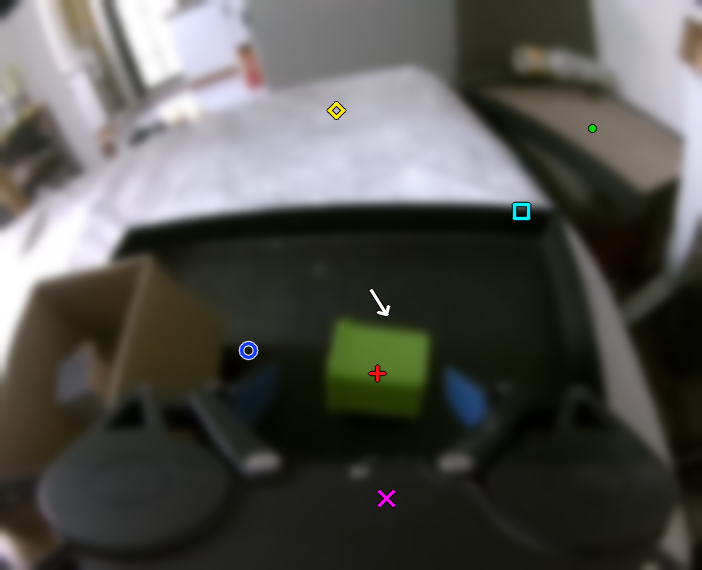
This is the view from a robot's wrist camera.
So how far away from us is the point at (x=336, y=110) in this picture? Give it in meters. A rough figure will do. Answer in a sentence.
Along the camera's viewing axis, the point at (x=336, y=110) is 0.38 m out.
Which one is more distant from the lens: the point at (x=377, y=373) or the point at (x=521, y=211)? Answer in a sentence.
Comparing the point at (x=521, y=211) and the point at (x=377, y=373), the more distant object is the point at (x=521, y=211).
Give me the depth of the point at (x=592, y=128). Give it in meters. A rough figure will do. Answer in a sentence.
The camera is separated from the point at (x=592, y=128) by 0.37 m.
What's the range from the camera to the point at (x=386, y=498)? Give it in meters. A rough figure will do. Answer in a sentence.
From where the picture was taken, the point at (x=386, y=498) is about 0.05 m away.
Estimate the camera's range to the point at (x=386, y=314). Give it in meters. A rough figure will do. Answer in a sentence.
The distance from the camera to the point at (x=386, y=314) is 0.20 m.
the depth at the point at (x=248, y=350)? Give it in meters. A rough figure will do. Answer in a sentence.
Judging by eye, the point at (x=248, y=350) is 0.20 m from the camera.
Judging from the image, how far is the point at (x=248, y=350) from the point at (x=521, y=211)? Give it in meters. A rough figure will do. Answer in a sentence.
The actual distance between the point at (x=248, y=350) and the point at (x=521, y=211) is close to 0.21 m.
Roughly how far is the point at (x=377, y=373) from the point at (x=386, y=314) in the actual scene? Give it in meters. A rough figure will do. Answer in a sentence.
The estimated distance from the point at (x=386, y=314) to the point at (x=377, y=373) is 0.07 m.
